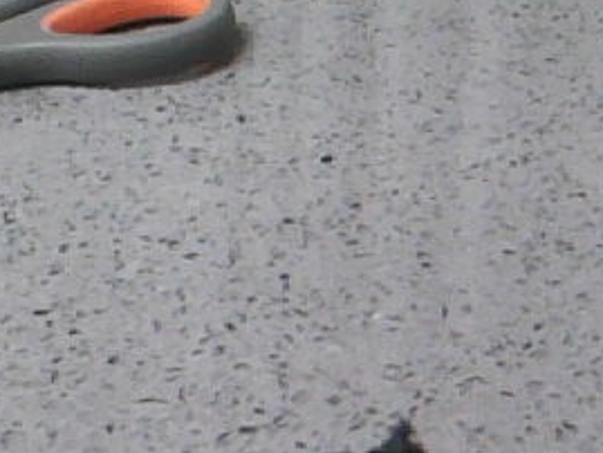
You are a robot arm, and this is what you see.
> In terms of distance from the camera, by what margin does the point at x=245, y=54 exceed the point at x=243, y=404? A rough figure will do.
103 millimeters
